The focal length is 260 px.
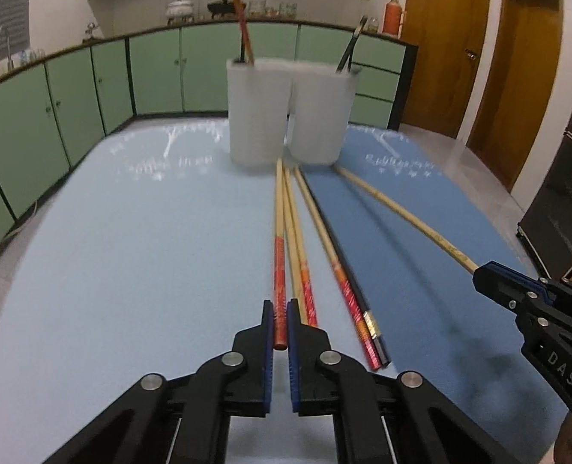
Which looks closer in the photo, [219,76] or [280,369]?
[280,369]

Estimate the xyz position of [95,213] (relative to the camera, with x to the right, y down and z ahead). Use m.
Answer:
(-0.204, -0.021, 0.227)

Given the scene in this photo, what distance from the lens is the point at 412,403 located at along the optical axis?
0.052 meters

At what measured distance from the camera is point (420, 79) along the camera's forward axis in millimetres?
1933

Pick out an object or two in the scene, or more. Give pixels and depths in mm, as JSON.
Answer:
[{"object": "table", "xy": [108, 269], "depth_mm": 181}, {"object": "red-tipped chopstick", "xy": [280, 257], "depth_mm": 197}]

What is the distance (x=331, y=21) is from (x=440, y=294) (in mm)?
2354

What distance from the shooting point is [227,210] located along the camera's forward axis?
0.806ft

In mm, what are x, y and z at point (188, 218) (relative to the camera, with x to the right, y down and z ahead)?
(-91, -13, 234)

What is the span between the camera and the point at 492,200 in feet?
4.640

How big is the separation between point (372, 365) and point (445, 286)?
11.0 cm

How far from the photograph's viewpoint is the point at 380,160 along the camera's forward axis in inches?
14.20

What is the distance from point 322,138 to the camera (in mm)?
304

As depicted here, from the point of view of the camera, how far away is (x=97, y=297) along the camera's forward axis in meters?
0.161

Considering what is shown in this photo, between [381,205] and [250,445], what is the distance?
0.844ft

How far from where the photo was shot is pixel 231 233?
0.225 metres

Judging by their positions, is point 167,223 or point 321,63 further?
point 321,63

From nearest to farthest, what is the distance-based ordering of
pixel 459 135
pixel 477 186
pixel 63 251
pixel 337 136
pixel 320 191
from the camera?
pixel 63 251
pixel 320 191
pixel 337 136
pixel 477 186
pixel 459 135

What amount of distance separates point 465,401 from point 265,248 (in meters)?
0.202
